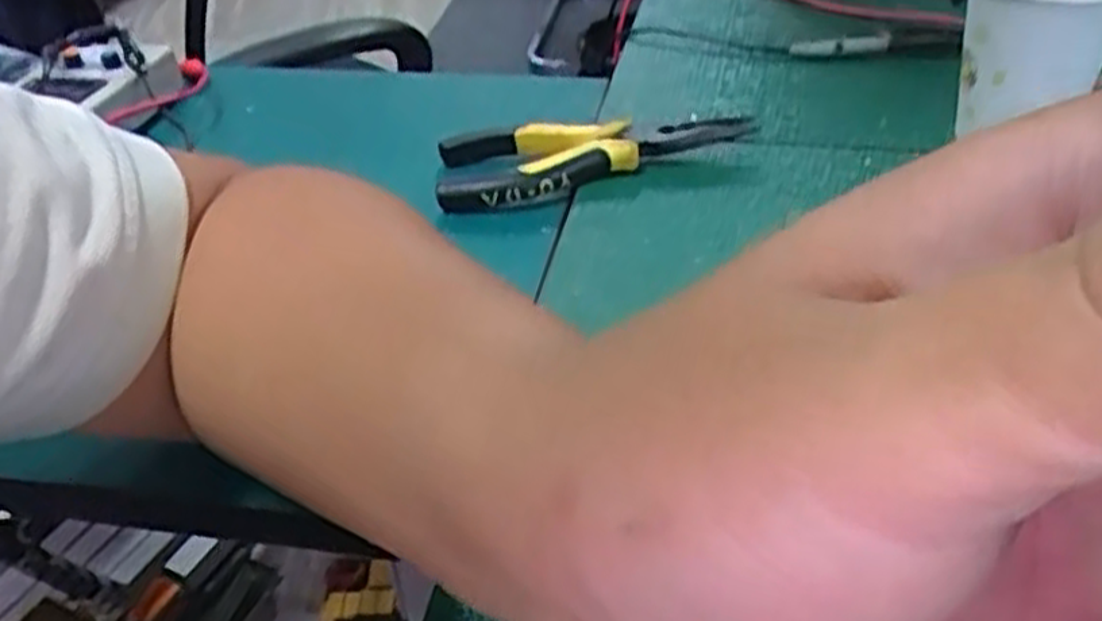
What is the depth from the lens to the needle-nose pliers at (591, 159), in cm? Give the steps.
Edges: (436, 182), (756, 129)
True size across the view: about 16.3 cm
Size in the image = sqrt((756 - 436)^2 + (182 - 129)^2) = 324 px
Focal length: about 990 px
Distance = focal length * true size / size in the image = 990 * 16.3 / 324 = 49.8 cm
